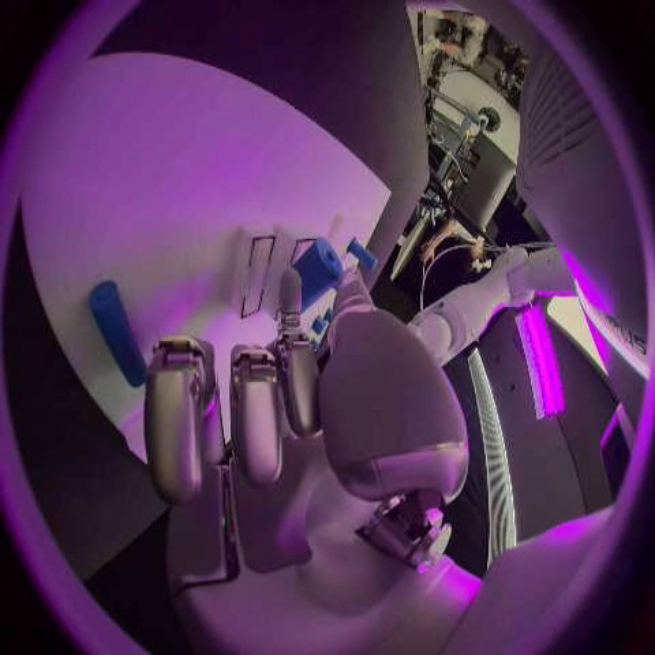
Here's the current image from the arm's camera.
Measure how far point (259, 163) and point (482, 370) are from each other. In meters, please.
Approximately 3.607 meters.
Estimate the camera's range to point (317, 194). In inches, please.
Approximately 5.3 inches.
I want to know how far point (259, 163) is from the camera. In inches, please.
Approximately 3.2 inches.
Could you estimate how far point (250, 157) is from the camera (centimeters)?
Approximately 7.5 centimeters.
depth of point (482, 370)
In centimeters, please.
Approximately 236.0 centimeters.
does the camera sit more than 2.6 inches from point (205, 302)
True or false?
True.
